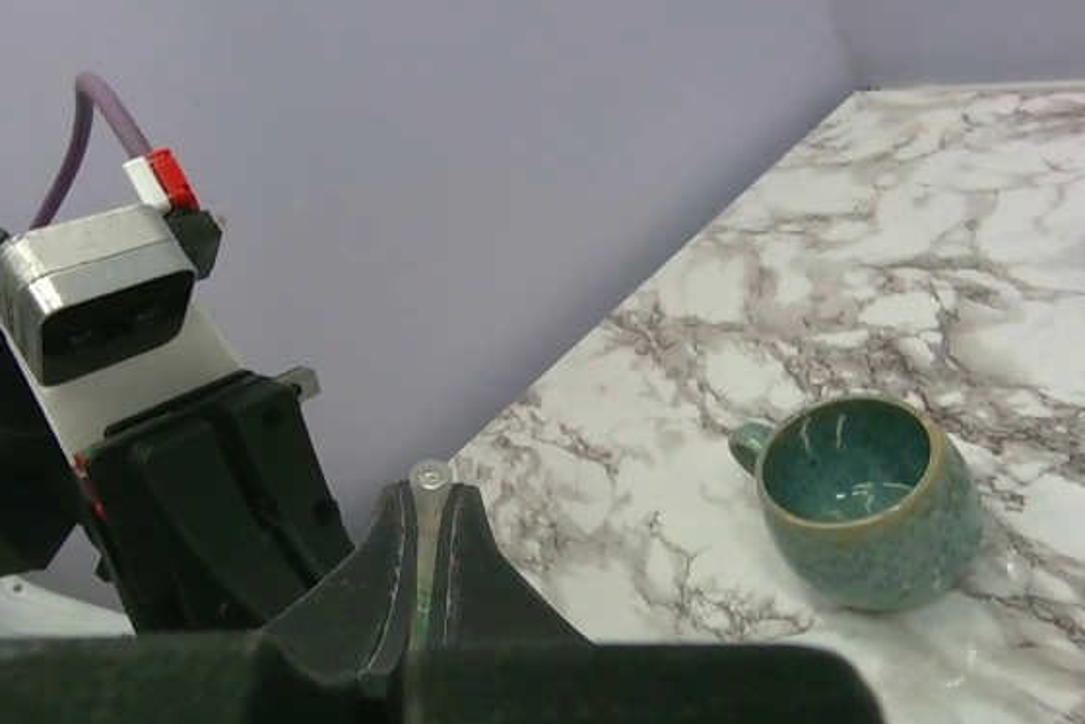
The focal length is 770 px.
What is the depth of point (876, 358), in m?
0.540
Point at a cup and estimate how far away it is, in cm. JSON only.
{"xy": [897, 478], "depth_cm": 44.8}
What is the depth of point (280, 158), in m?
0.645
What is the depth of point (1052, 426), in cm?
43.2
